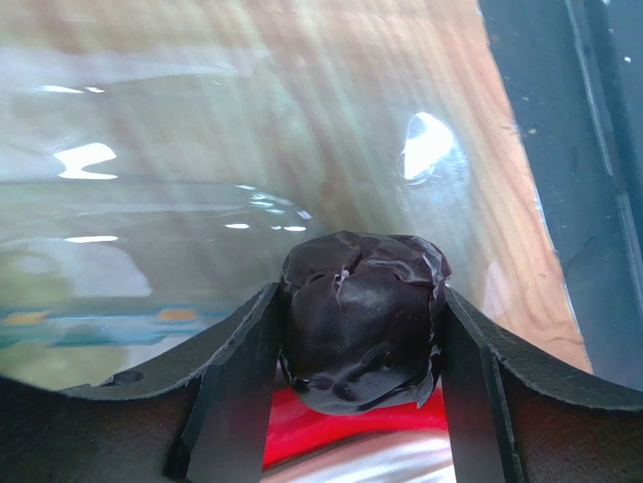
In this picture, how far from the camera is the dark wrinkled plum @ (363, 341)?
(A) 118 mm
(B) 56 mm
A
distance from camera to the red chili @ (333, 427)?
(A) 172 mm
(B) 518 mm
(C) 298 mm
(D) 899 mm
A
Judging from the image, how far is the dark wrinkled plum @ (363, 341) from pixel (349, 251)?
26 mm
